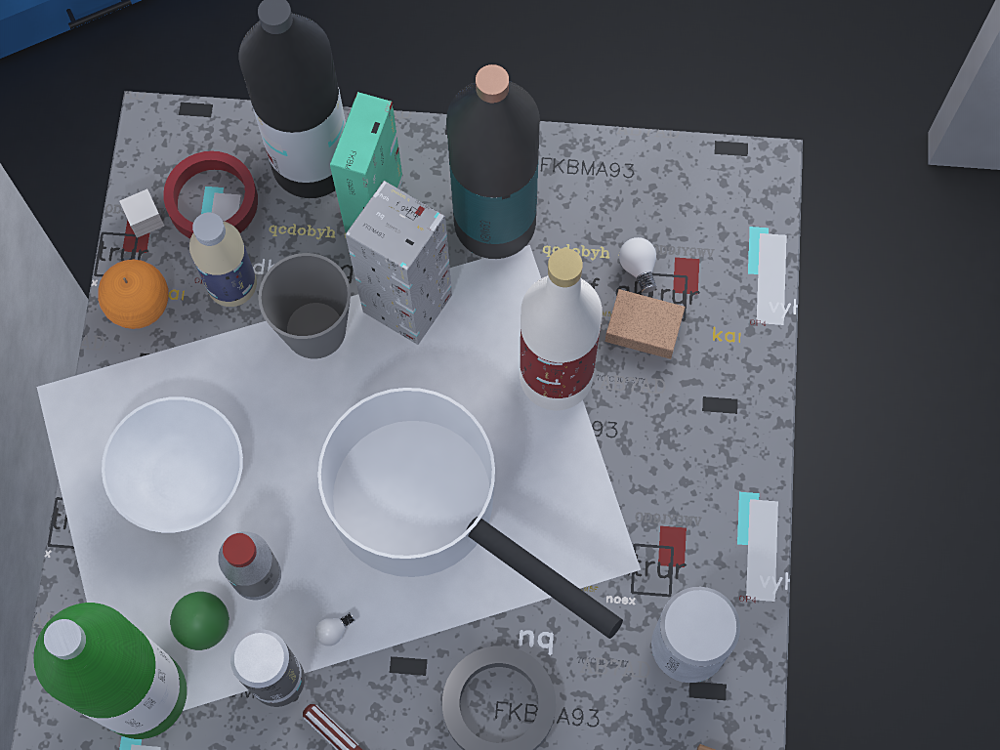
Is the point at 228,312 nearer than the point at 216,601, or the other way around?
the point at 216,601

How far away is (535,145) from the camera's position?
63.32 inches

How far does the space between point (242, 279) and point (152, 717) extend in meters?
0.451

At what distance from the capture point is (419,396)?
167.1cm

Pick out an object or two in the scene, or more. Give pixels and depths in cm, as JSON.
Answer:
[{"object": "bottle", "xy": [222, 261], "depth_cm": 168.3}, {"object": "box", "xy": [400, 262], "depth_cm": 158.0}]

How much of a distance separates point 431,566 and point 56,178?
147.5cm

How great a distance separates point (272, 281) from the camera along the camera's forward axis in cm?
170.6

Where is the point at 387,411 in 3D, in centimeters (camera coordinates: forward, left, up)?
(170.3, 11.3, -3.7)

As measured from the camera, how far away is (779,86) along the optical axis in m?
2.909

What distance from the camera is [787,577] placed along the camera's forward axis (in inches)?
66.58

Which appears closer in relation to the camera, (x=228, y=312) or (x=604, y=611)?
(x=604, y=611)

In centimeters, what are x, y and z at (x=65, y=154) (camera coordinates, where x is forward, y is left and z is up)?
(287.5, 73.4, 37.2)

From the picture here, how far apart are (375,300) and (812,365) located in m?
1.207

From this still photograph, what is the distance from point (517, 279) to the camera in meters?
1.795

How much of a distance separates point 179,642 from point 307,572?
143 millimetres

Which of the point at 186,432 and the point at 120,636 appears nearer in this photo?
the point at 120,636

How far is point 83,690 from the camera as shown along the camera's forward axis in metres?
1.409

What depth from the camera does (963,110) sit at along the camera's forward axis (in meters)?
2.672
